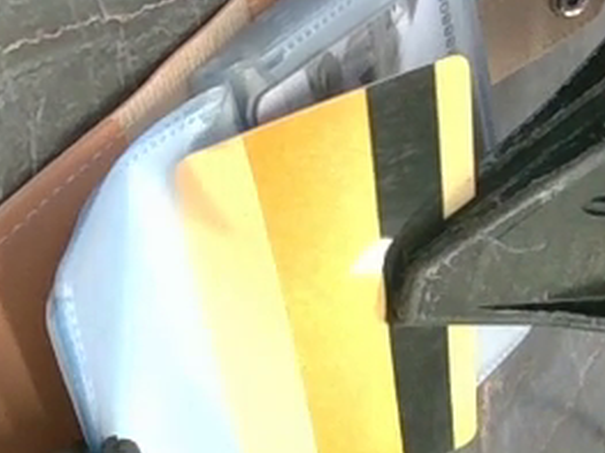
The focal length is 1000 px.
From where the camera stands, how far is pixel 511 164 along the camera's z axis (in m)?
0.19

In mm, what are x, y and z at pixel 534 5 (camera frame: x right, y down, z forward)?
(50, -49, 246)

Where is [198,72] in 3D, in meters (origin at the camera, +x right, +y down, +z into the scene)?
(-0.017, -0.025, 0.166)

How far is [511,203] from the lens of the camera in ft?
0.59

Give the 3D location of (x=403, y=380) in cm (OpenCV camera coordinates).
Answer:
(1.9, 3.0, 19.6)

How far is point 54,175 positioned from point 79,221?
0.044ft

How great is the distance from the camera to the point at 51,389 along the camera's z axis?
0.14m

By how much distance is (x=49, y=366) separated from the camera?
0.14 meters

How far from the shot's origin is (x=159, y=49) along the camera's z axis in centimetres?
16.5

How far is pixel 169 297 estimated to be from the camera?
149 mm

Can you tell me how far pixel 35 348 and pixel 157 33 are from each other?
5.7 centimetres

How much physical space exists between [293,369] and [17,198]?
0.06 m

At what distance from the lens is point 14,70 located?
0.14m

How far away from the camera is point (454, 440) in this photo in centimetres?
21.1

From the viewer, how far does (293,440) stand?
180mm

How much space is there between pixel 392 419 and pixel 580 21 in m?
0.11

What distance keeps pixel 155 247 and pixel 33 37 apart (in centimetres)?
3.5

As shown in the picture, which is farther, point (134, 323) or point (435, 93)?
point (435, 93)

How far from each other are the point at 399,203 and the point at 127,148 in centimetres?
5.6

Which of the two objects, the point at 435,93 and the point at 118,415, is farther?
the point at 435,93
